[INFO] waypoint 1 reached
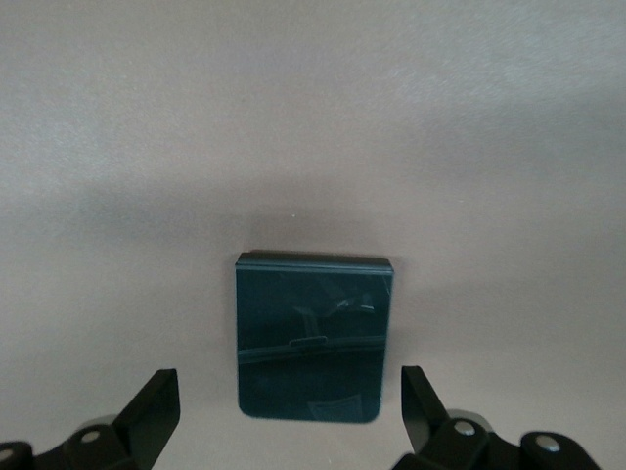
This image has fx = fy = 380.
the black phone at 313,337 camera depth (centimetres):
17.6
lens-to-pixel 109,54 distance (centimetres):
16.2
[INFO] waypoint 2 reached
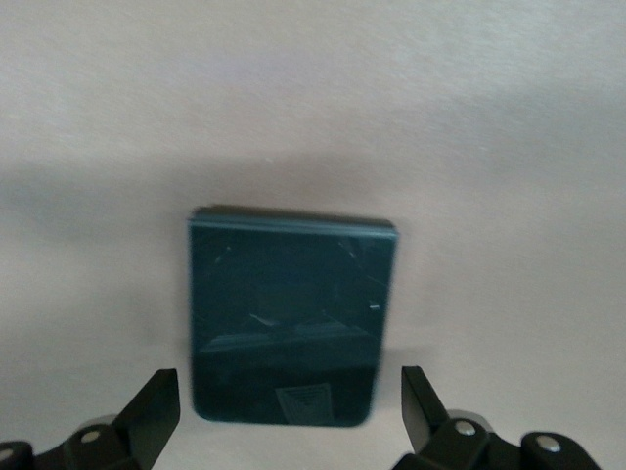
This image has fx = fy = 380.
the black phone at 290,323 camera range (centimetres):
13.5
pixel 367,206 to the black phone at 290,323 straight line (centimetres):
5.1
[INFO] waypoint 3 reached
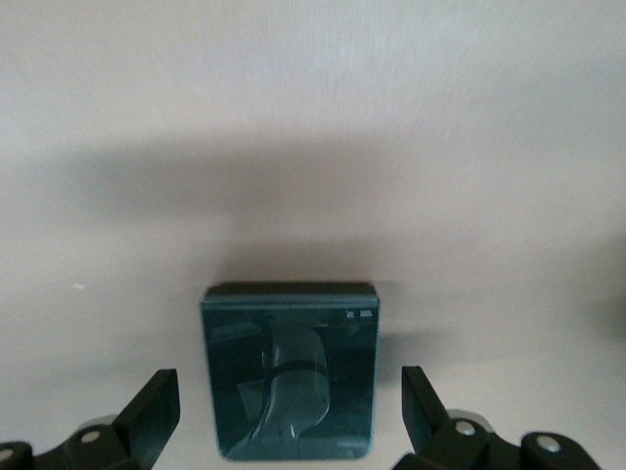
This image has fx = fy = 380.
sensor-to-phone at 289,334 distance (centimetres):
15.0
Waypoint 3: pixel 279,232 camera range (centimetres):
15.4
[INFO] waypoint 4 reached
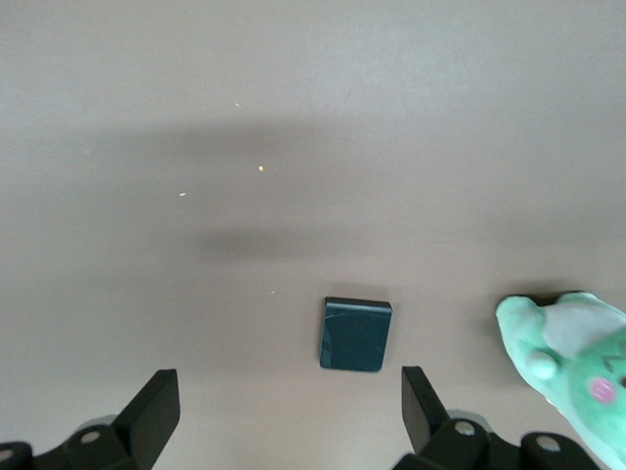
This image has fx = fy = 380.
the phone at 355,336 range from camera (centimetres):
40.8
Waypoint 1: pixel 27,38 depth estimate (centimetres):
16.2
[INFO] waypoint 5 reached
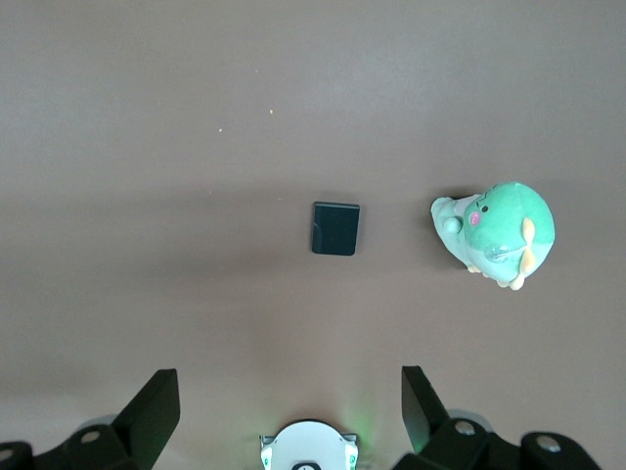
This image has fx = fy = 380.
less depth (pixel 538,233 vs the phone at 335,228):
pixel 538,233
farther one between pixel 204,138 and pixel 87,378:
pixel 87,378
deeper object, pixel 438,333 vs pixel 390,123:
pixel 438,333
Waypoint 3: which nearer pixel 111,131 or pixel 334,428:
pixel 111,131
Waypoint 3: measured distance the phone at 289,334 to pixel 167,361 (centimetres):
6.3
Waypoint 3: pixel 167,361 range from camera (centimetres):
17.1
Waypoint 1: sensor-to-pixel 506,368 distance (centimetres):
19.3
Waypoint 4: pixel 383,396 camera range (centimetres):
45.0
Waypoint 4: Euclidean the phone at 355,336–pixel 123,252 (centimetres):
26.0
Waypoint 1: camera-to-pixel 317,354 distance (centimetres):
17.8
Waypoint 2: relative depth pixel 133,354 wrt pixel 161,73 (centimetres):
2.9
